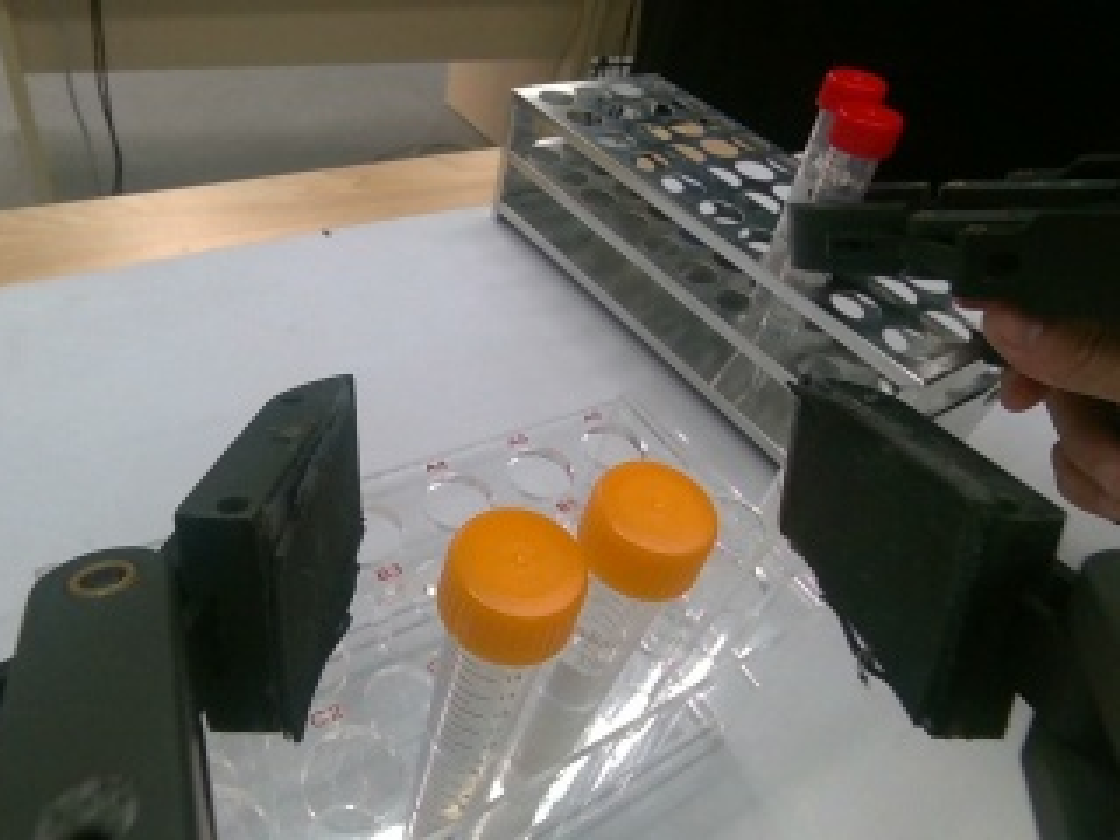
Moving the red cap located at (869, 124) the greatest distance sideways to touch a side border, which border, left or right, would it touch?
Left.
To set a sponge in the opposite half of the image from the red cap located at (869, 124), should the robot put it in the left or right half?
Left.
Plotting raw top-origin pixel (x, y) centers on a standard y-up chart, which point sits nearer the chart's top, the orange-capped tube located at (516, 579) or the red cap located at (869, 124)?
The orange-capped tube.
